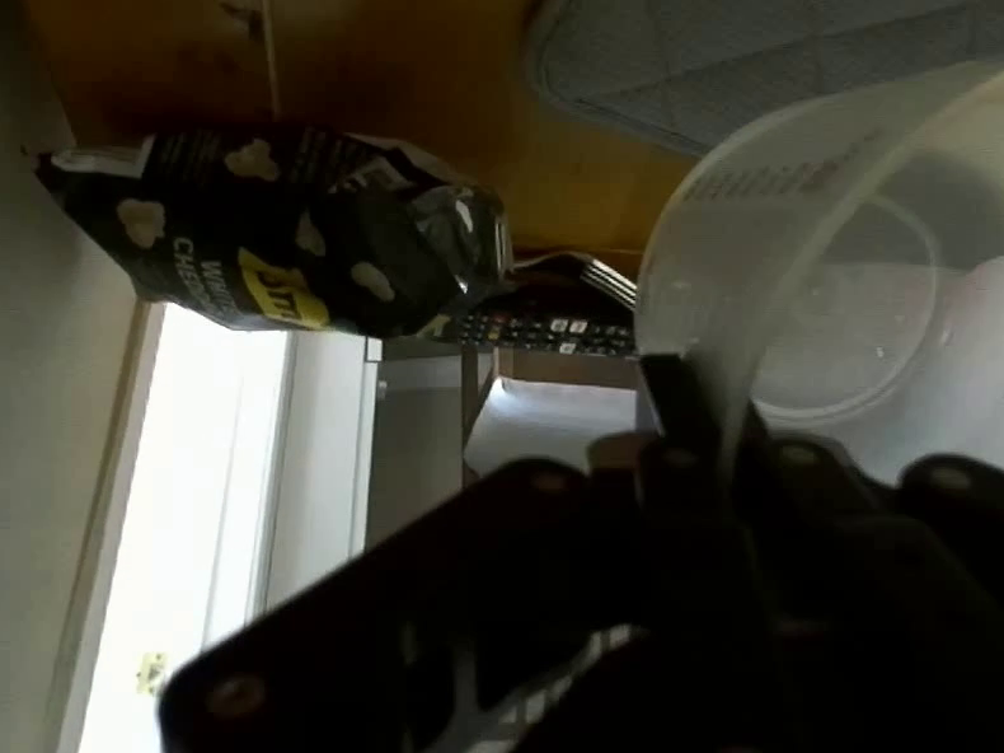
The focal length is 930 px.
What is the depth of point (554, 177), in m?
0.399
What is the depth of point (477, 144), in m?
0.379
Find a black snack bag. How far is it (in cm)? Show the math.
Position in the image: (284, 227)
Edge pixels: (71, 216), (504, 239)
Apparent span = √((504 - 71)² + (239 - 216)²) = 434 px
Real span ≈ 16.1 cm
Distance from the camera = focal length · real span / apparent span = 930 · 16.1 / 434 = 34.5 cm
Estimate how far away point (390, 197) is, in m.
0.324
